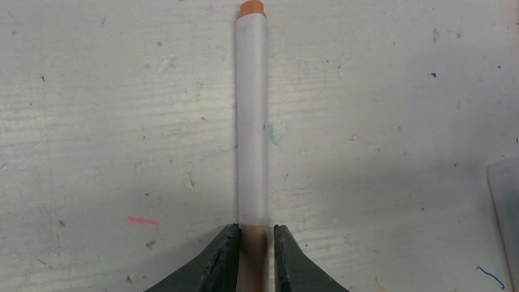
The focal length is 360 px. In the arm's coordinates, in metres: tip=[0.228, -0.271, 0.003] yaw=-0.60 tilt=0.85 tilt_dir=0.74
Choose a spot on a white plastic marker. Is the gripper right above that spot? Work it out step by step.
White plastic marker: at (251, 23)
Where the gripper would land: (255, 234)
Offset right in the image ≈ -0.003 m
Offset up in the image ≈ 0.086 m
Image right, in the arm's axes = (cos(yaw), sin(yaw)) = (cos(-0.60), sin(-0.60)) = (0.825, -0.565)
Image up, in the arm's axes = (-sin(yaw), cos(yaw)) = (0.565, 0.825)
Move = offset right × image right + offset up × image up = -0.003 × (0.825, -0.565) + 0.086 × (0.565, 0.825) = (0.046, 0.073) m
Target = tip + move = (0.228, -0.271) + (0.046, 0.073) = (0.274, -0.198) m
Distance to move = √(0.046² + 0.073²) = 0.086 m
Lined up (within 0.02 m)? 0.086 ≥ 0.02, so no
